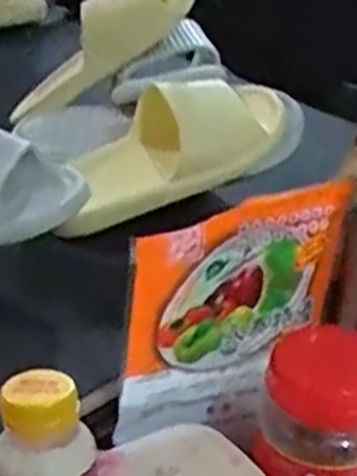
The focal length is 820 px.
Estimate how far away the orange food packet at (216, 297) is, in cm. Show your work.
Edge pixels: (241, 201), (241, 448)
True size ≈ 17.4 cm
Size in pixels = 448 - 201 = 247 px
Depth = focal length * true size / size in pixels = 820 * 17.4 / 247 = 57.8 cm
